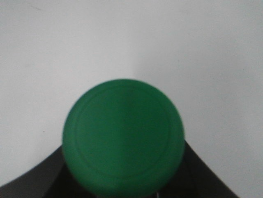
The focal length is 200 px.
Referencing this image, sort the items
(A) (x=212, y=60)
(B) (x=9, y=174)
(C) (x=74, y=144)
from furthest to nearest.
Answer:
(A) (x=212, y=60)
(B) (x=9, y=174)
(C) (x=74, y=144)

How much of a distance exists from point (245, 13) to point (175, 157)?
0.641ft

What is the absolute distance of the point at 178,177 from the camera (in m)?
0.076

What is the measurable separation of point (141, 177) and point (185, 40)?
0.152 metres

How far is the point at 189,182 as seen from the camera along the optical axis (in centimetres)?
7.2

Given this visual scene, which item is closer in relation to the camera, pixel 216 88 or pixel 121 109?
pixel 121 109

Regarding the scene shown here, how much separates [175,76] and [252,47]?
0.078m

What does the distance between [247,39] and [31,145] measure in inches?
8.13

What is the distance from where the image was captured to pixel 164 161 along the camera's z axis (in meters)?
0.064

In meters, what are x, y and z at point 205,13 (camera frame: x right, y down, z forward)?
(0.077, -0.075, 0.199)

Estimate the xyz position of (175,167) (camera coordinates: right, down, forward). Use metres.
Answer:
(0.016, 0.025, 0.065)

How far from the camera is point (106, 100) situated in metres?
0.073

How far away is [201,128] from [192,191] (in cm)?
9.9

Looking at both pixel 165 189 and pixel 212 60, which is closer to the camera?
pixel 165 189

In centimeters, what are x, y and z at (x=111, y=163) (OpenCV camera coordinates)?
(-0.5, 2.2, 6.3)

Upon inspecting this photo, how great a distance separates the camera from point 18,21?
0.195 m

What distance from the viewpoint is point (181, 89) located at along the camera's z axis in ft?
0.528

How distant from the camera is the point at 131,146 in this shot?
0.214 ft

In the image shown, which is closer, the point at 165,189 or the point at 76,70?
the point at 165,189

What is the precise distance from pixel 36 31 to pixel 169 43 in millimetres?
123

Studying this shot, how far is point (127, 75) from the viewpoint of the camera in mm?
163

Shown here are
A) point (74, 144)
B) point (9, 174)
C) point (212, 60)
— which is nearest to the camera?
point (74, 144)

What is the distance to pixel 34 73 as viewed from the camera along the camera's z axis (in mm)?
171
